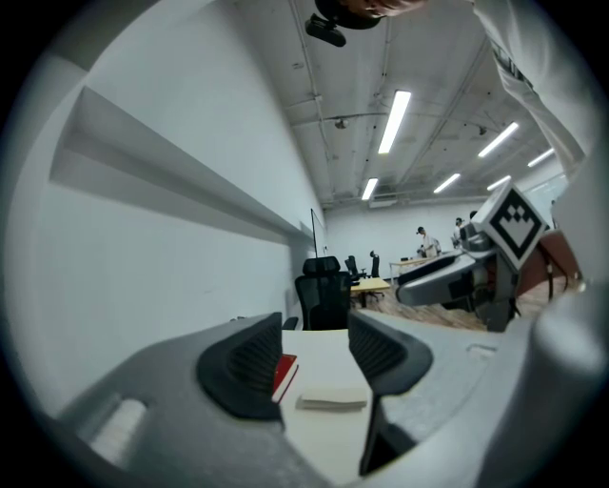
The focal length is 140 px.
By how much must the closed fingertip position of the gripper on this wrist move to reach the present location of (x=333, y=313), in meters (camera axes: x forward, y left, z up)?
(1.046, -0.207, -0.542)

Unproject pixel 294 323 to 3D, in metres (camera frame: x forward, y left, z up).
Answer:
(0.888, 0.094, -0.534)

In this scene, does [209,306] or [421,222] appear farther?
[421,222]

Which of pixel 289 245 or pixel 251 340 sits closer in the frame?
pixel 251 340

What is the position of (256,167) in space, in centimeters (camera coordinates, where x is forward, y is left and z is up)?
(72.4, 29.2, 43.0)

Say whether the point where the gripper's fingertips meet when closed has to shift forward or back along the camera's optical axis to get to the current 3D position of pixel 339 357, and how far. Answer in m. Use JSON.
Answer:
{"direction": "forward", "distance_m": 0.334}

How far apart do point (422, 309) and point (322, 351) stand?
7.754ft

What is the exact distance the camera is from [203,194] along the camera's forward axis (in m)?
0.530

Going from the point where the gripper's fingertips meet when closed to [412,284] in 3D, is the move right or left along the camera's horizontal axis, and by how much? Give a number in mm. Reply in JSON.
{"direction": "right", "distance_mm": 110}

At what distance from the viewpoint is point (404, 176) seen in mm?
3355

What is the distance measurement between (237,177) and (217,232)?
266 millimetres

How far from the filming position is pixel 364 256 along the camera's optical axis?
4207 mm

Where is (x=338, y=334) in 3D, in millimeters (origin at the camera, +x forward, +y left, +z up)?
(625, -145, -439)

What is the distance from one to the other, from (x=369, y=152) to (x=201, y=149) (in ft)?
10.152

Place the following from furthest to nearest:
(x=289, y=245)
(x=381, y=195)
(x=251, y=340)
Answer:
(x=381, y=195) → (x=289, y=245) → (x=251, y=340)

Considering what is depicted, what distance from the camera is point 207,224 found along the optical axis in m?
0.556

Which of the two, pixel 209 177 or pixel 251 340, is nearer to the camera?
pixel 251 340

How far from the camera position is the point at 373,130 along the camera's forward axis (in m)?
1.953

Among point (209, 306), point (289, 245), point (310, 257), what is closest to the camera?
point (209, 306)

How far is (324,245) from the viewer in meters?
2.412

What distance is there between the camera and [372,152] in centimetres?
251.1

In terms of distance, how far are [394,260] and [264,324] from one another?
475.7 centimetres

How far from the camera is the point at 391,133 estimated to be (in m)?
1.562

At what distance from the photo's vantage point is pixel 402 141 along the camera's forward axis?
7.153 ft

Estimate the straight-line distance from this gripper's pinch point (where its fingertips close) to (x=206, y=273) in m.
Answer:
0.602

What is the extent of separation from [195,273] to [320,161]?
9.237 ft

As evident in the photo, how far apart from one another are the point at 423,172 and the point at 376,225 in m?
2.172
